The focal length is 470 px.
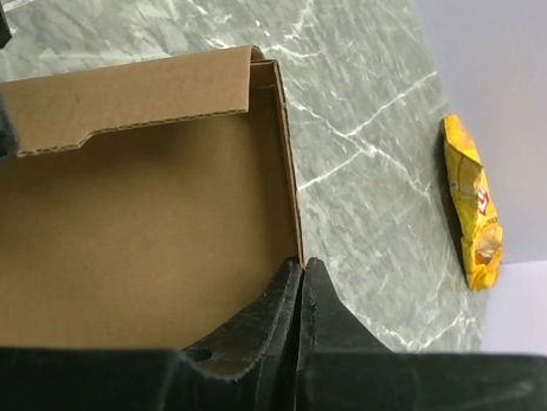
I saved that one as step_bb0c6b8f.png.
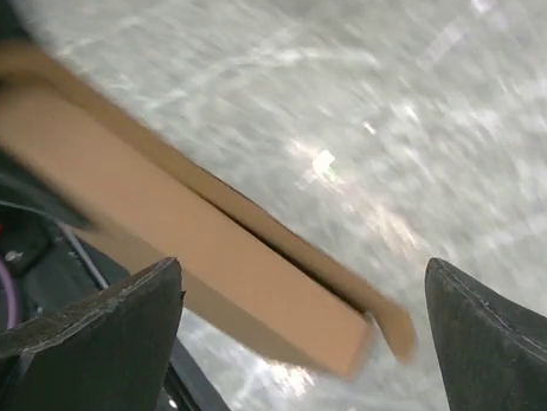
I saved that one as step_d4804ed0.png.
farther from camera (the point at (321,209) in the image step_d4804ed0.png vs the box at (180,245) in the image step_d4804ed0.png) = the point at (321,209) in the image step_d4804ed0.png
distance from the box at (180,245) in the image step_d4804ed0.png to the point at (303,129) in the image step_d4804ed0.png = 10 inches
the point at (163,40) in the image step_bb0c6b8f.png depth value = 11 inches
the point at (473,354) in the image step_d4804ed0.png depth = 4 inches
